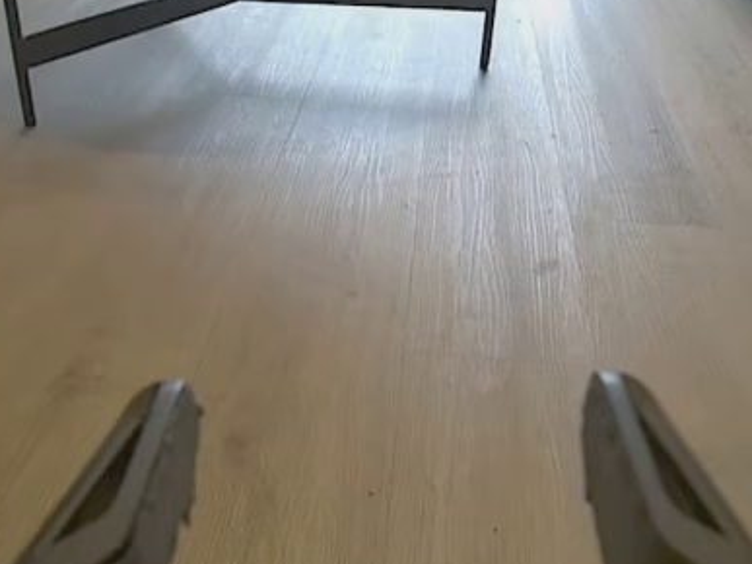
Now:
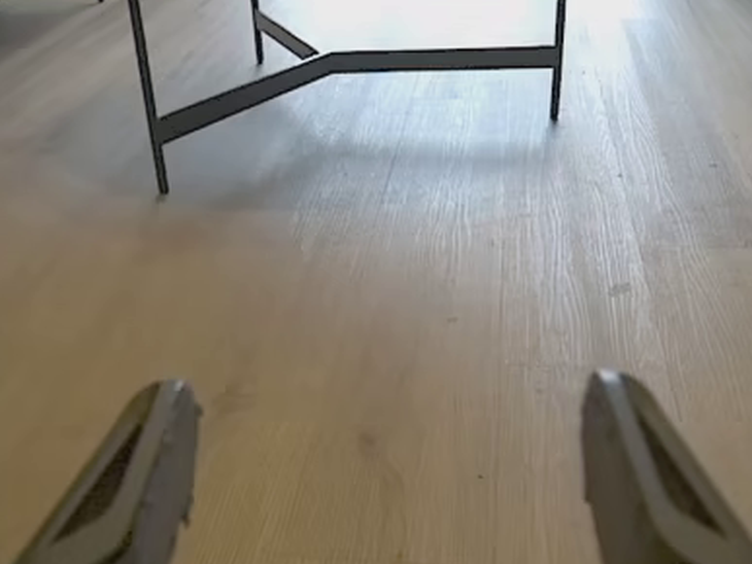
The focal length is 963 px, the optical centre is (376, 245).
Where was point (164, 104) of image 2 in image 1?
[34, 20]
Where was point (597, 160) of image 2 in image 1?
[528, 117]
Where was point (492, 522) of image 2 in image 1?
[380, 552]
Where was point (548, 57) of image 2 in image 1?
out of view
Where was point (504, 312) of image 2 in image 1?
[412, 287]
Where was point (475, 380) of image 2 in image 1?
[373, 368]
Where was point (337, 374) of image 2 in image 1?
[209, 354]
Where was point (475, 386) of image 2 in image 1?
[372, 376]
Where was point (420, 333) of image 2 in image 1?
[313, 308]
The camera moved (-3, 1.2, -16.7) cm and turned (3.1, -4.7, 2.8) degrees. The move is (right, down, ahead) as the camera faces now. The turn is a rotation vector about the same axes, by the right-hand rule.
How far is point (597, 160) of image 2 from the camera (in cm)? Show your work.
In image 1: (528, 117)
Lens distortion: small
Corrected for the turn = (528, 117) rotated by (-3.1, 4.7, -2.8) degrees = (604, 159)
Shift in x = 604 - 597 = 7 px, too small to triangulate
Depth ≈ 149.3 cm
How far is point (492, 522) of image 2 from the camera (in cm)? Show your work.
In image 1: (380, 552)
Lens distortion: small
Corrected for the turn = (380, 552) rotated by (-3.1, 4.7, -2.8) degrees = (477, 609)
Shift in y = 609 - 522 = 87 px
Pixels from centre = 609 - 245 = 364 px
Depth = (focal length * move down - pixels from centre * move ahead) / shift = (963 * 1.2 - 364 * (-16.7)) / 87 = (1155.6 - (-6078.8)) / 87 = 7234.4 / 87 = 83.2 cm
